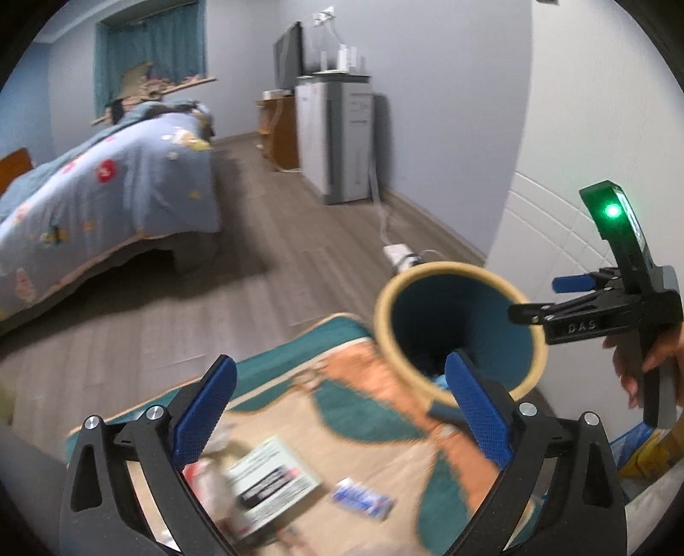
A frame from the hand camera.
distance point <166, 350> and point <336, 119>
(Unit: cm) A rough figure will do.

It comes to 100 centimetres.

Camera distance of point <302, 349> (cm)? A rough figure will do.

Maybe 31 centimetres.

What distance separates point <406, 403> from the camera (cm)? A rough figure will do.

Roughly 26 centimetres.

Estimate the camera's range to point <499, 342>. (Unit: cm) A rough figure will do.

39 centimetres or so.

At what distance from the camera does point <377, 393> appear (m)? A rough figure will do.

It's 0.27 metres away.

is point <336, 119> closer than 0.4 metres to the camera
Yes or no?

No

